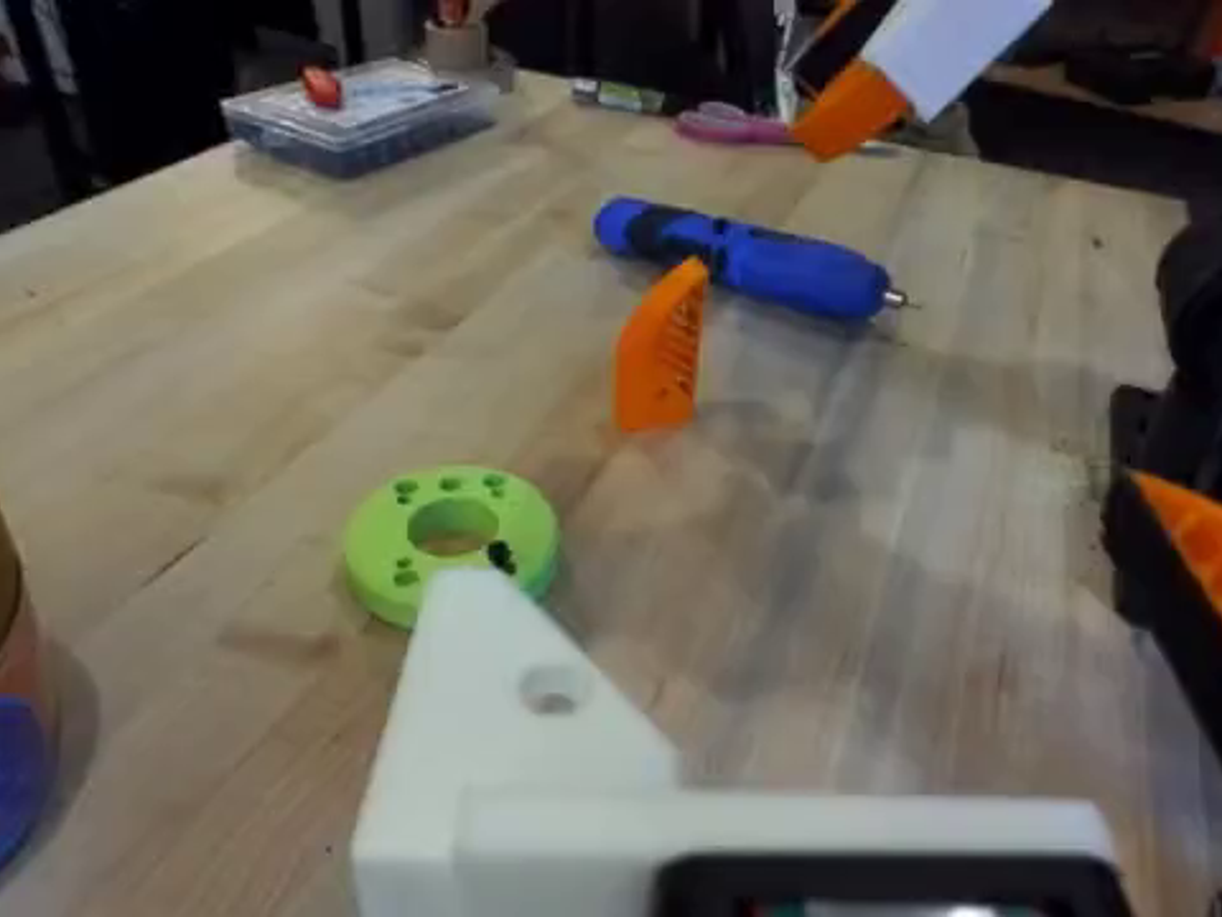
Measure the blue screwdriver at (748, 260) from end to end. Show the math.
Physical span ~ 21.9 cm
Edge pixels: (594, 222), (905, 299)
Span in pixels = sqrt((905 - 594)**2 + (299 - 222)**2) = 320 px
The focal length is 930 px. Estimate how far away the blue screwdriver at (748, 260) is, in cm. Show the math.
Distance from the camera = focal length * physical span / span in pixels = 930 * 21.9 / 320 = 63.6 cm
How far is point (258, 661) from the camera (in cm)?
35.3
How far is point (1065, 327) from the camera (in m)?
0.63
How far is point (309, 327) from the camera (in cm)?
54.8
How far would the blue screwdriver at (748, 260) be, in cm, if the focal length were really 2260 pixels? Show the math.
Distance from the camera = focal length * physical span / span in pixels = 2260 * 21.9 / 320 = 154.7 cm
